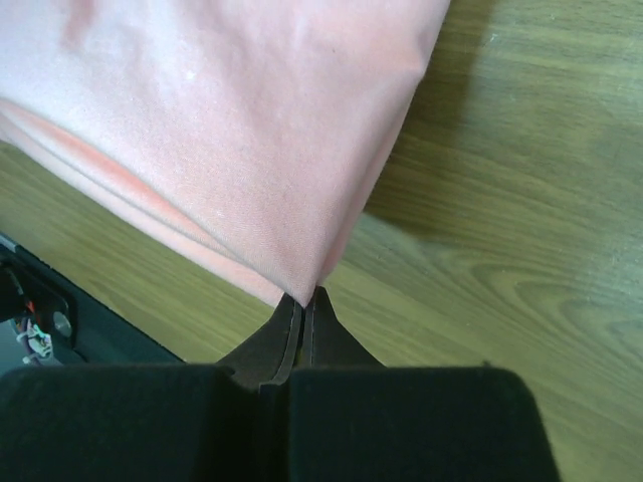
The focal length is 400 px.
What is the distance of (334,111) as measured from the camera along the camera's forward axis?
139mm

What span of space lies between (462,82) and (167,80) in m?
0.123

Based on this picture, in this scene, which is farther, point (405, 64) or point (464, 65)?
point (464, 65)

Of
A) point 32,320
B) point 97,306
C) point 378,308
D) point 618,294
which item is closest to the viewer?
point 618,294

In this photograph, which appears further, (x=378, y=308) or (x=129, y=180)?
(x=378, y=308)

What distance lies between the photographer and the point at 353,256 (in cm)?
22.4

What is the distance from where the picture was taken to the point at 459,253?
0.637 feet

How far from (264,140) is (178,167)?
34 millimetres

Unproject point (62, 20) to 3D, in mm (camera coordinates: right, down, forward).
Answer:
(-123, -105, 183)

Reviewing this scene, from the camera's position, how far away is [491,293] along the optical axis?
0.193m

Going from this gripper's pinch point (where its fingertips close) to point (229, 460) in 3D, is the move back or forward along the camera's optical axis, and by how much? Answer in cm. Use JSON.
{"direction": "back", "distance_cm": 10.5}

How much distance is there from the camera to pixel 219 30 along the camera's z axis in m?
0.156

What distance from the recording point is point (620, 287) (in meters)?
0.165

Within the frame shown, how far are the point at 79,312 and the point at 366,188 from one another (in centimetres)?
39.0

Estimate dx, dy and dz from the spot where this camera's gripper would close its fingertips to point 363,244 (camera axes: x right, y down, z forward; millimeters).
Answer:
(28, -19, 70)

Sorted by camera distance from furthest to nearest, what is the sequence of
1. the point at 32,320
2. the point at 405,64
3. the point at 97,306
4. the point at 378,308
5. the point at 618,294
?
the point at 32,320 > the point at 97,306 > the point at 378,308 > the point at 618,294 > the point at 405,64

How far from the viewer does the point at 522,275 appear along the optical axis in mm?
183

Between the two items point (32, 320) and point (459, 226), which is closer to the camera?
point (459, 226)

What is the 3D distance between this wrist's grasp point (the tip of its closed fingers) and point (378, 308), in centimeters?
8.8

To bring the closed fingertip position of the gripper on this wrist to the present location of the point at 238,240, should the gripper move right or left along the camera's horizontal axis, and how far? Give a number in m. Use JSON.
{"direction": "left", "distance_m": 0.023}

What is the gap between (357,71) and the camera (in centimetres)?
14.3

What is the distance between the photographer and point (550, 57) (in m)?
0.153

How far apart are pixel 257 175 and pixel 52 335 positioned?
0.437 m

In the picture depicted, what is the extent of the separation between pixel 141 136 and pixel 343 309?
146 mm

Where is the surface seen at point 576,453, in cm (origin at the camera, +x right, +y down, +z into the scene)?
(12.7, 10.6, 19.6)

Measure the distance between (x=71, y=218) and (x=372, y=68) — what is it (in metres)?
0.332

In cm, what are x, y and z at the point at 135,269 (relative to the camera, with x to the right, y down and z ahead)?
(-16.1, 2.3, 33.4)
